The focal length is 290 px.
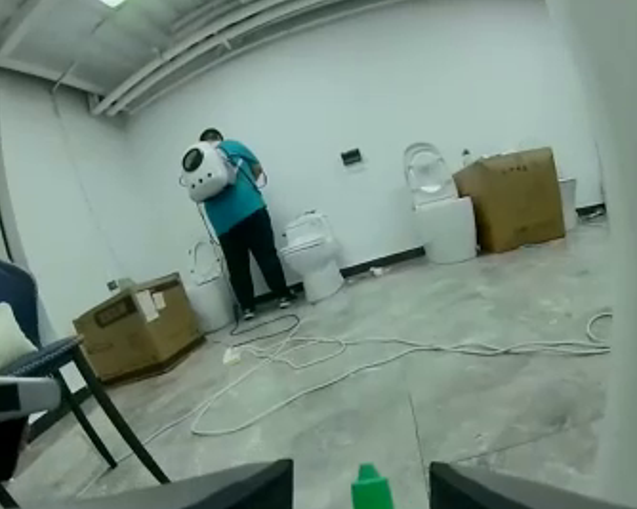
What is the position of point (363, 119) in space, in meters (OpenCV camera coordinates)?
(0.396, -1.295, 2.708)

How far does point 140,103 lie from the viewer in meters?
3.07

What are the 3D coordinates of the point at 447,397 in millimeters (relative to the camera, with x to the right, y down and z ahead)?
(296, 322, 563)

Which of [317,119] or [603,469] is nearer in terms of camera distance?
[603,469]

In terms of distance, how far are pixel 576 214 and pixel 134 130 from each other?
16.052ft

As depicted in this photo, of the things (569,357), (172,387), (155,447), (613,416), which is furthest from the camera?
(172,387)

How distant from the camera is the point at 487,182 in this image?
1802mm

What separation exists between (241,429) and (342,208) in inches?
93.17

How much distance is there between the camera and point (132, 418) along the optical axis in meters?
1.08

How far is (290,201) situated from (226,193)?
0.85 m

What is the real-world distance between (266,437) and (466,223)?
187.6 centimetres

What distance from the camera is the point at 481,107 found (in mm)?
2467

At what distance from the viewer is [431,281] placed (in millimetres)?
1671

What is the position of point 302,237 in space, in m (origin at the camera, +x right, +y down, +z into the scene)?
(-0.135, -0.144, 2.448)

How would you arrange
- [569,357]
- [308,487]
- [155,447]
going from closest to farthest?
[308,487] → [569,357] → [155,447]

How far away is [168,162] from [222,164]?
1480 millimetres

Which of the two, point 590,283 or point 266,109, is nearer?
point 590,283

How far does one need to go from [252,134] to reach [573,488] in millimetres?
3278

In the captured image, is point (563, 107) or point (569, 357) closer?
point (569, 357)

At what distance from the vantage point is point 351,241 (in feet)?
9.40

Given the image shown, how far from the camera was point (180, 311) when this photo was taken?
76.85 inches

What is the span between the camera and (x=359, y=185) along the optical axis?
278.5 cm

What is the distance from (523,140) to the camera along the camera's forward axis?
2.40 meters
